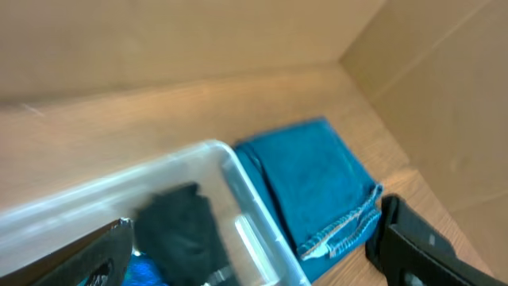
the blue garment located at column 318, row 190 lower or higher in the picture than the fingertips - higher
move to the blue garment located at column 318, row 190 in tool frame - 5 inches to the right, then 8 inches down, then 13 inches forward
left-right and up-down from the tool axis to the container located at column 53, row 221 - 7 inches to the left, then 4 inches down
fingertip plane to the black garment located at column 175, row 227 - 6 inches
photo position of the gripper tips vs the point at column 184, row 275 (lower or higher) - higher
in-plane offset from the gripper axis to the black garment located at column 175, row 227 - 4 inches to the left, then 5 inches down
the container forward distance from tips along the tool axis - 4 inches
